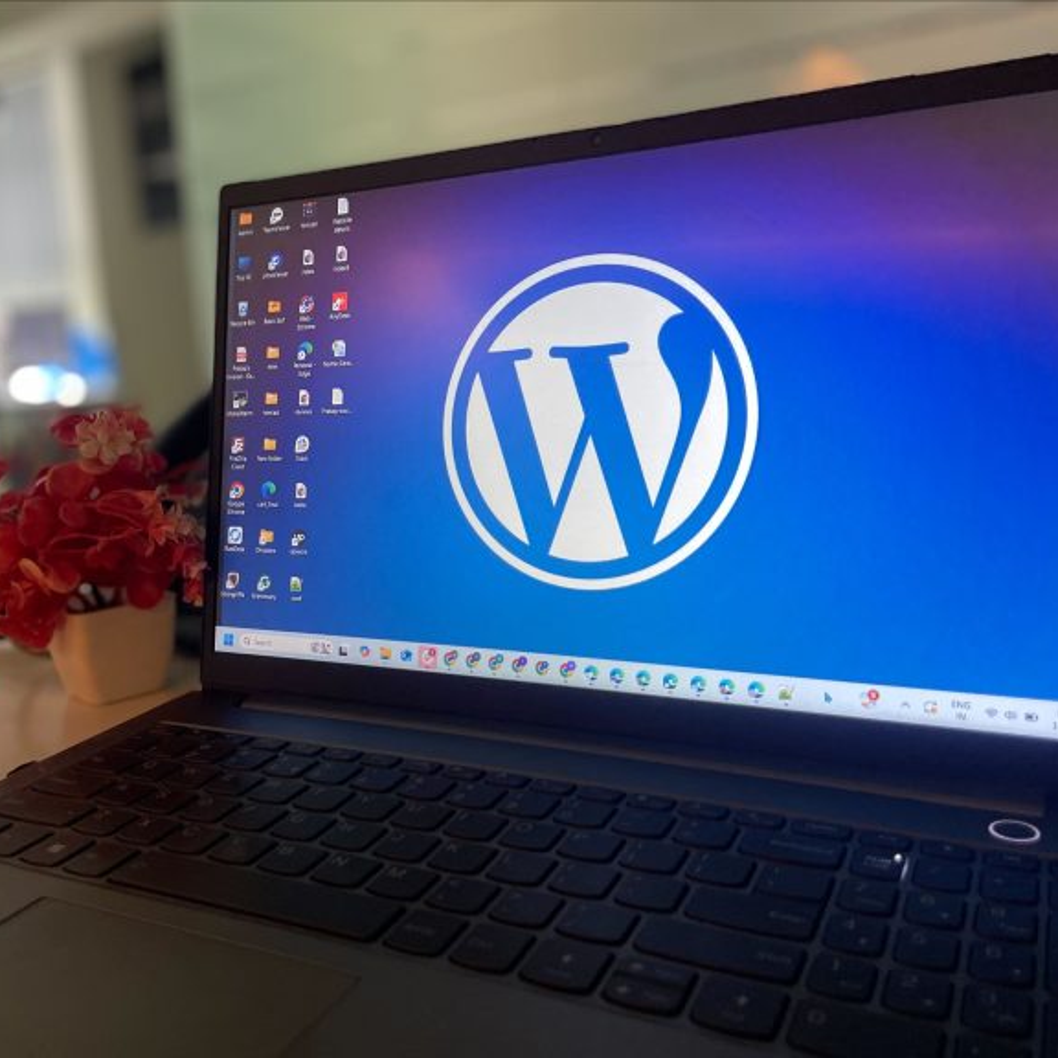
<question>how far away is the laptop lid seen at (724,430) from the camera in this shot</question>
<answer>50cm</answer>
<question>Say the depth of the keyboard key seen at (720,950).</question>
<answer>40cm</answer>
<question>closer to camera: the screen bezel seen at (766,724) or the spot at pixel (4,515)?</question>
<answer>the screen bezel seen at (766,724)</answer>
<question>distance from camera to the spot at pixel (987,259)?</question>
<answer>46cm</answer>
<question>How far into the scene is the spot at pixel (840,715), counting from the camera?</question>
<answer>48cm</answer>
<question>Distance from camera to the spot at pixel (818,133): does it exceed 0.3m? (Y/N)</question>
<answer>Y</answer>
